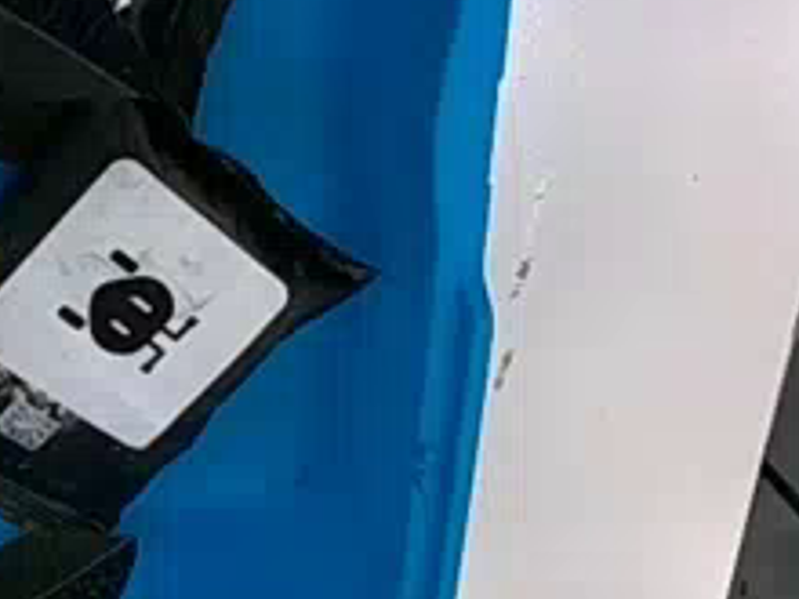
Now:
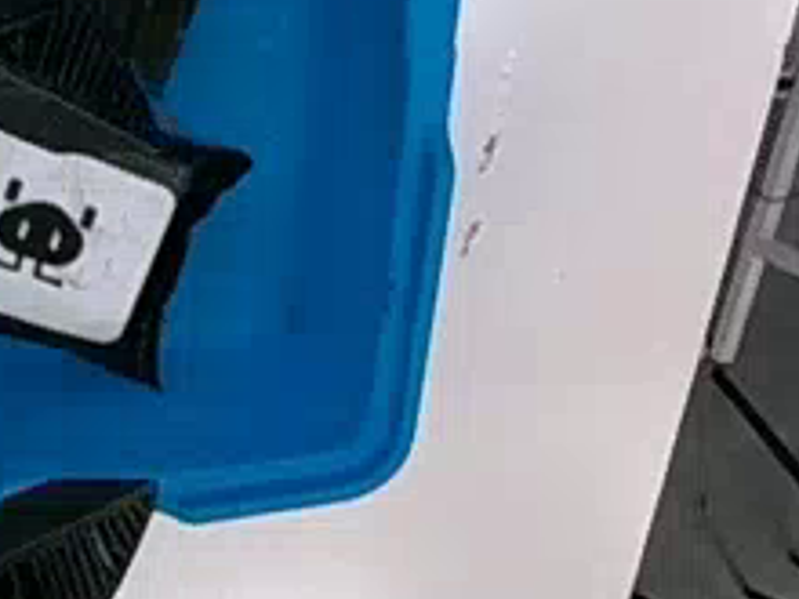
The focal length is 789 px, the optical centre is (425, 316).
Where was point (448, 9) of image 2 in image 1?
[481, 146]
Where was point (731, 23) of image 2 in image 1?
[778, 129]
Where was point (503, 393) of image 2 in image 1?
[544, 533]
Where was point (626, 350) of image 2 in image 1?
[677, 478]
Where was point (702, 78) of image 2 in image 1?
[750, 187]
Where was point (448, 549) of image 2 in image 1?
out of view
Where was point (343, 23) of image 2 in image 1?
[362, 157]
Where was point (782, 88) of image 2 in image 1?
out of view
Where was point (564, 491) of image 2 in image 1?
out of view
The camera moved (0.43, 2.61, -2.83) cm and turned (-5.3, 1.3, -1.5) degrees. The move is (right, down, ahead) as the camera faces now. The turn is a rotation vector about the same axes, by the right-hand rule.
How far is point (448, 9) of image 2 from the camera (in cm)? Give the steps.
Match in image 1: (481, 146)
Lens distortion: small
With the camera's turn undone = (481, 146) rotated by (5.3, -1.3, 1.5) degrees = (470, 70)
Disparity in y = 70 - 9 = 61 px
Pixels from centre = 70 - 316 = -246 px
Depth = (focal length × move down - pixels from centre × move ahead) / disparity = (789 × 2.61 - (-246) × (-2.83)) / 61 = (2059.29 - 696.18) / 61 = 1363.11 / 61 = 22.3 cm
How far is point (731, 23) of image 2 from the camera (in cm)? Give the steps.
Match in image 1: (778, 129)
Lens distortion: small
With the camera's turn undone = (778, 129) rotated by (5.3, -1.3, 1.5) degrees = (771, 62)
Disparity in x = 771 - 731 = 40 px
Pixels from centre = 771 - 425 = 346 px
Depth = (focal length × move right - pixels from centre × move ahead) / disparity = (789 × 0.43 - 346 × (-2.83)) / 40 = (339.27 - (-979.18)) / 40 = 1318.45 / 40 = 33.0 cm
